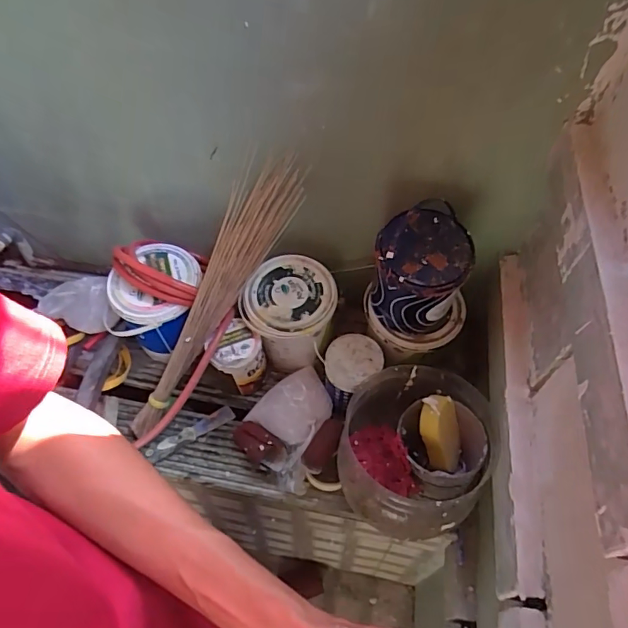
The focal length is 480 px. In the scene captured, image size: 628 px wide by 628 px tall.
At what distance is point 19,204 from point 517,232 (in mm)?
1013

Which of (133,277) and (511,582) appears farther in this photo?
(133,277)

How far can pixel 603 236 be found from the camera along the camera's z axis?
0.54 m

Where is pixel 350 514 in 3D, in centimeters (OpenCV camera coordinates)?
(6.7, 37.0, 89.3)

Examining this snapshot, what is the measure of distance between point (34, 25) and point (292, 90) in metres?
0.40

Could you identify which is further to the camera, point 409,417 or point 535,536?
point 409,417

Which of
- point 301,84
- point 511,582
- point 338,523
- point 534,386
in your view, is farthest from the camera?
point 338,523

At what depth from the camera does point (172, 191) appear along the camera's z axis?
3.064 feet

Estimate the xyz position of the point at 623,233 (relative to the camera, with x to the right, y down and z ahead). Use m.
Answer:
(0.350, -0.091, 0.546)

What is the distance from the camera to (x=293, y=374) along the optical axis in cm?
98.9

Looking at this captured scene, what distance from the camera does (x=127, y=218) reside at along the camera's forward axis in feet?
3.34

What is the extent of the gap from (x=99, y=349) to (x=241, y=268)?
0.41 metres

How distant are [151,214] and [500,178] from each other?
670 mm

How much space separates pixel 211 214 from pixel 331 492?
22.77 inches

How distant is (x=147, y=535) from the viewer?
1.100ft

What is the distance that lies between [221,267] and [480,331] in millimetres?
531

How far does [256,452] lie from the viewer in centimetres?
88.3

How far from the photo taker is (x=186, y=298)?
0.89 meters

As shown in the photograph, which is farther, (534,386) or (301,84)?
(301,84)

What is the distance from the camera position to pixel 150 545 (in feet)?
1.10

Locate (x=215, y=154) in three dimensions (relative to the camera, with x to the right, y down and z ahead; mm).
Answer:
(-174, -283, 856)

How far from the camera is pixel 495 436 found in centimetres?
73.3

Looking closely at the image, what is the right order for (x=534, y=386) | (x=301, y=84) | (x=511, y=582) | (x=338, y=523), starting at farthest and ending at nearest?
(x=338, y=523)
(x=301, y=84)
(x=534, y=386)
(x=511, y=582)
